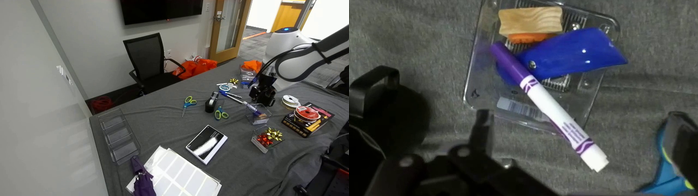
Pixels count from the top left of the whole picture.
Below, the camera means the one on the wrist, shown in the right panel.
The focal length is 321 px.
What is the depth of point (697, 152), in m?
0.133
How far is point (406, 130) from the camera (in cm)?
30.3
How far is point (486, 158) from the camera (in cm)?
11.3
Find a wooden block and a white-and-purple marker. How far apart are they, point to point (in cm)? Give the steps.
Wooden block: pixel (531, 20), depth ≈ 25.6 cm
White-and-purple marker: pixel (549, 104), depth ≈ 26.0 cm
Offset in the image plane ≈ 6.8 cm
Depth offset = 26.0 − 25.6 = 0.4 cm
Total distance = √(offset in the image plane² + depth offset²) = √(6.8² + 0.4²) = 6.8 cm
